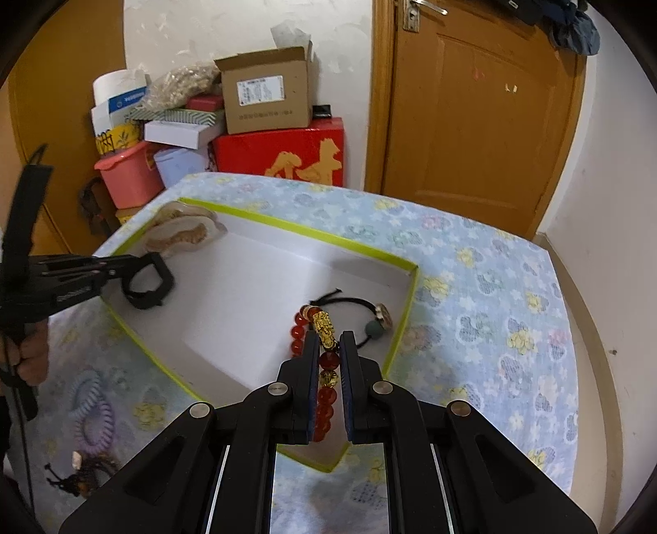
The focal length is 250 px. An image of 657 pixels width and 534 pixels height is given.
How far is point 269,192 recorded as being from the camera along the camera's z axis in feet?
1.048

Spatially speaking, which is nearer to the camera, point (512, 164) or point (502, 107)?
point (502, 107)

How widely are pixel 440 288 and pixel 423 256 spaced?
0.040 m

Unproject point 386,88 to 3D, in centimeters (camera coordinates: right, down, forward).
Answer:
(18.9, -59.6, 62.6)

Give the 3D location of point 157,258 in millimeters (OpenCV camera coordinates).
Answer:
(-165, -17, 206)

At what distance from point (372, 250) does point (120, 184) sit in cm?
85.9

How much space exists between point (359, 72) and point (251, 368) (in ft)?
2.793

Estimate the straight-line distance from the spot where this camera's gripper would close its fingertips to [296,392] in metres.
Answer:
0.052

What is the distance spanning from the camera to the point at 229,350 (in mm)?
166

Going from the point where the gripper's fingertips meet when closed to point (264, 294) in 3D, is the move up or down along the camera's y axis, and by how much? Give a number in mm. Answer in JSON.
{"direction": "up", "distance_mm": 21}

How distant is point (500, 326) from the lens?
0.175 meters

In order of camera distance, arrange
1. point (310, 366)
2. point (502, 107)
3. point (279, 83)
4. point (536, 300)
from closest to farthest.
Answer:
point (310, 366) < point (536, 300) < point (279, 83) < point (502, 107)

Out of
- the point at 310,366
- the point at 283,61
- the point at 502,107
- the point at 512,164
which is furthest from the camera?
the point at 512,164

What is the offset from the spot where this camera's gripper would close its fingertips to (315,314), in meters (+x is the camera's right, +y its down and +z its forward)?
(-0.007, -0.015, 0.012)

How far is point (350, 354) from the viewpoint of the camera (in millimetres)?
101

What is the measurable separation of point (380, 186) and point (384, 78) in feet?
1.355

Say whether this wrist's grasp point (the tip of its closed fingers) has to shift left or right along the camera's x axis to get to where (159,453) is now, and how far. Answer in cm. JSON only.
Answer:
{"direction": "left", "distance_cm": 4.5}

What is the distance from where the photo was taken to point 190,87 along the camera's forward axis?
46.4cm

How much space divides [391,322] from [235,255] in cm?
15.7

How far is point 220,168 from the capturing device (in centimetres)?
69.7

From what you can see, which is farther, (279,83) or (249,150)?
(249,150)

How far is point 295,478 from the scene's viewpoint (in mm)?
110

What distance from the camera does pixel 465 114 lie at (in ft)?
2.063

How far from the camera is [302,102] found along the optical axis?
22.58 inches

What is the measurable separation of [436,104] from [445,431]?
88.3cm

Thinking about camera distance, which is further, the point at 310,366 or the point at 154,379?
the point at 154,379

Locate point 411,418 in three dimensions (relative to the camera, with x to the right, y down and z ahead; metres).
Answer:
(0.025, 0.042, 0.063)
